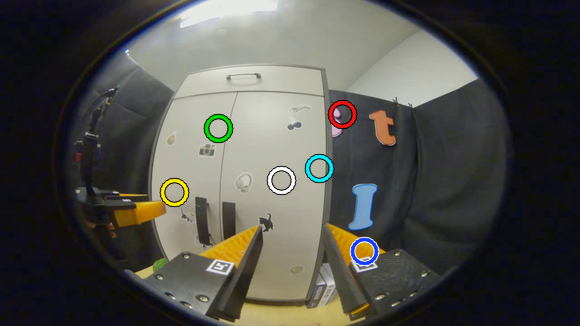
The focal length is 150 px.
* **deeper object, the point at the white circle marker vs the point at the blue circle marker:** The point at the white circle marker
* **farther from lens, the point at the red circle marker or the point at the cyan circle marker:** The point at the red circle marker
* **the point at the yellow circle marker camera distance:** 11.9 inches
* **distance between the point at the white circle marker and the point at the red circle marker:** 27.4 inches
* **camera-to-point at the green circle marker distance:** 13.5 inches
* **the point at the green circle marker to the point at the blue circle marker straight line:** 16.0 inches
